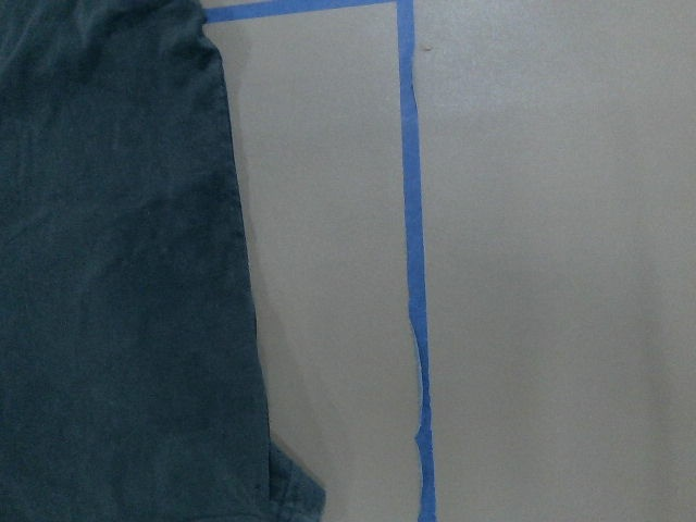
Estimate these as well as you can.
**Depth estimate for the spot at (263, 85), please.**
12.0 inches

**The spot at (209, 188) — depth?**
11.7 inches

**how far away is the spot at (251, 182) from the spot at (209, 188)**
1.0 inches

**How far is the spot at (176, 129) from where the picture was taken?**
12.0 inches

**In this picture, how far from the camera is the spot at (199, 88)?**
12.1 inches

